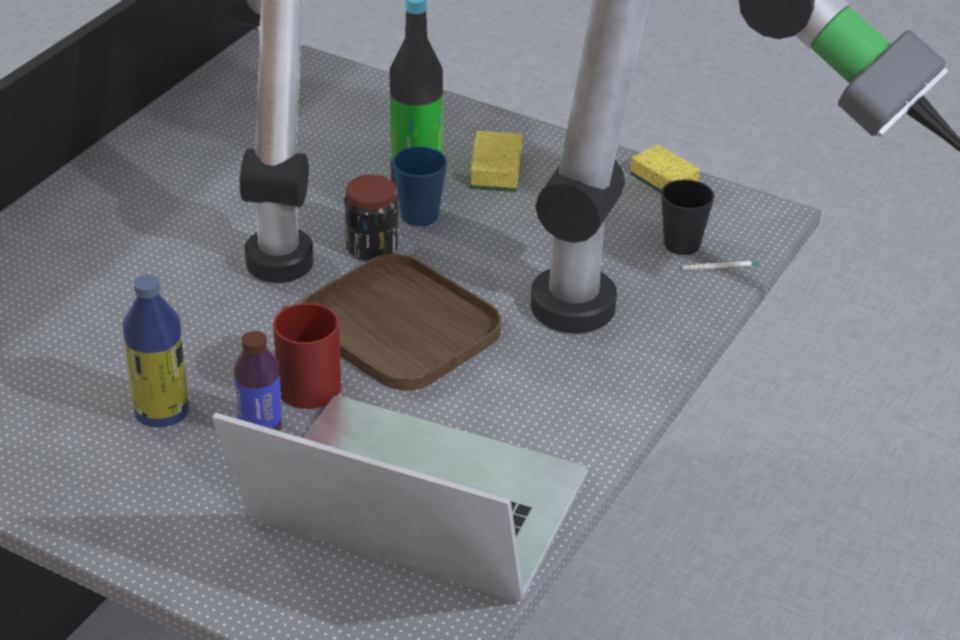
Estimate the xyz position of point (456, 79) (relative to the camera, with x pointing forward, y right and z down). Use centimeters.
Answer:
(462.2, -6.0, -61.7)

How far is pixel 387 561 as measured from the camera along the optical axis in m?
2.060

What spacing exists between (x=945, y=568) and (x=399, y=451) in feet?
4.899

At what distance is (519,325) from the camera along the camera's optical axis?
240.7 cm

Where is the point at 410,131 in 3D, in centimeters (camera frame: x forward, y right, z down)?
(258.0, -10.0, -27.0)

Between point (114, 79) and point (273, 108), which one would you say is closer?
point (273, 108)

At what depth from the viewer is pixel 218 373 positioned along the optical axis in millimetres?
2317

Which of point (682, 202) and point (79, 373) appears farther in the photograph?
point (682, 202)

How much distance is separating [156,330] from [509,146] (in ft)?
2.427

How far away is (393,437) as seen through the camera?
221.0cm

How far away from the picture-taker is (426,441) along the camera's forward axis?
2.206m

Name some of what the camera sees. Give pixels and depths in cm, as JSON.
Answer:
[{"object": "pen", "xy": [719, 265], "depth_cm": 251.1}, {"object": "sponge", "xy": [496, 161], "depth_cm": 265.2}]

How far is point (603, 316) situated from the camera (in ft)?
7.846

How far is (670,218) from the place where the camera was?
8.207 ft

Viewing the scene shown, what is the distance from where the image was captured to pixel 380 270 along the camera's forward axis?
249.1 centimetres

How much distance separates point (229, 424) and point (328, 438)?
0.944 ft

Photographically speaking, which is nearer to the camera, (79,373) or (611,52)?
(611,52)

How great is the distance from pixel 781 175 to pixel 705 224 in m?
1.848
